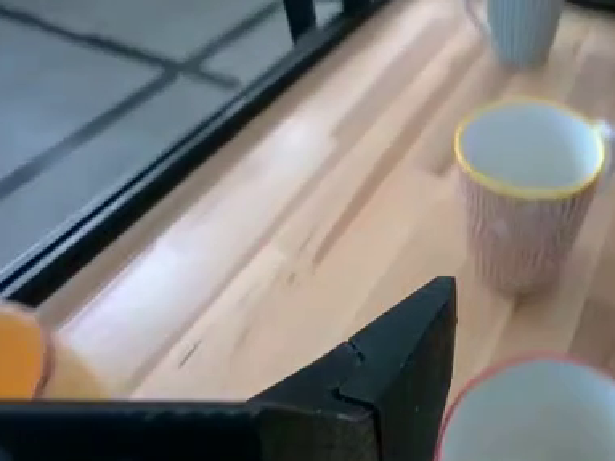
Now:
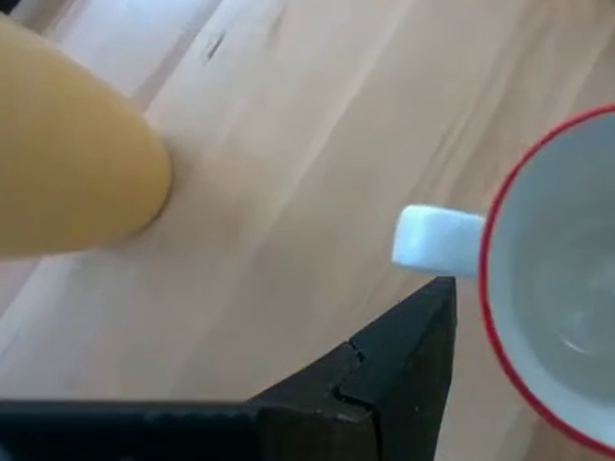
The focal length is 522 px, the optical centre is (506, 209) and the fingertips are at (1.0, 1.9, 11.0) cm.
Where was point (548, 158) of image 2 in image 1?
[475, 392]
